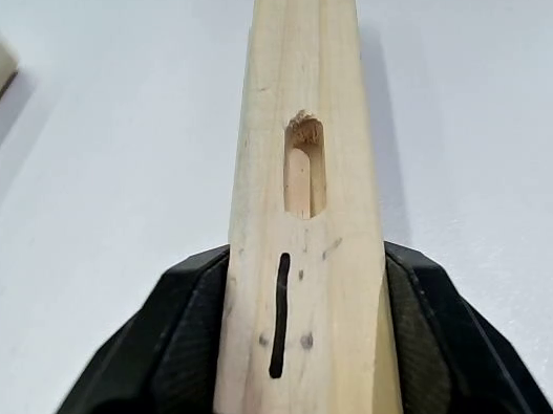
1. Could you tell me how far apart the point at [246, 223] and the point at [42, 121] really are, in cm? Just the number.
13.6
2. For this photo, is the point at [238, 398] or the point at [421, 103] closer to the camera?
point at [238, 398]
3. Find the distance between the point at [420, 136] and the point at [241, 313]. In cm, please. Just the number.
10.6
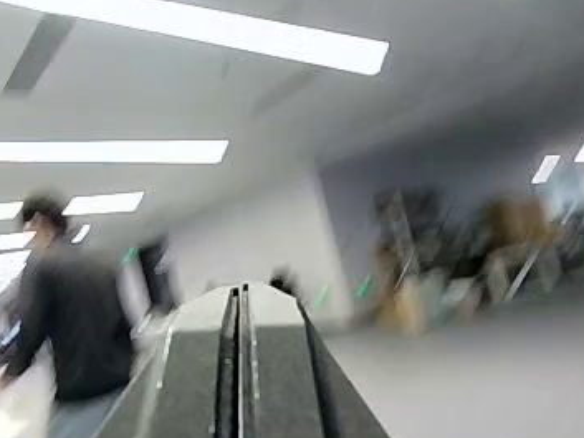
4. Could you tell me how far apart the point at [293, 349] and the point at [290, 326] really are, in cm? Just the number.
0.6
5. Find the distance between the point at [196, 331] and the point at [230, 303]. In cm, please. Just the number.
1.1
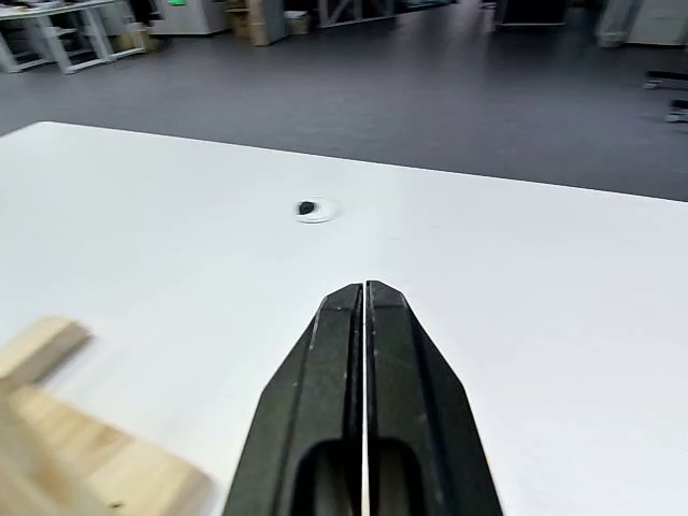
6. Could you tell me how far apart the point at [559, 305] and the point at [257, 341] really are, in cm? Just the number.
25.2
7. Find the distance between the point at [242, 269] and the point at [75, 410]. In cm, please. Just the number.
16.6
